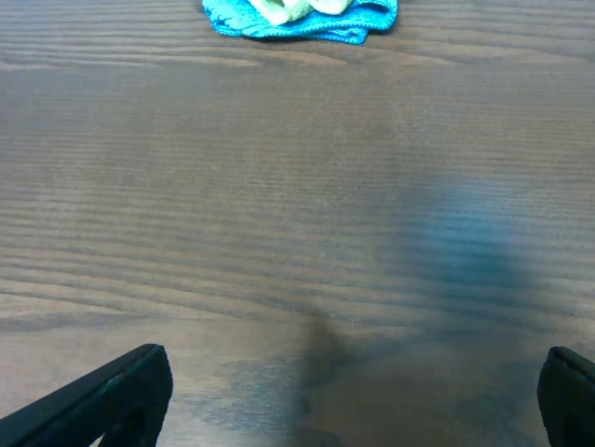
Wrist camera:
### how much do i slide the jaws over and up or down so they're lined up on the cloth at (233,22)
Tell me briefly.
Just 0.081 m to the left and 0.075 m up.

### How far in front of the tool tip does the cloth at (233,22) sit along the approach axis, ignoring sideways offset? Tell me briefly.
0.239 m or so.

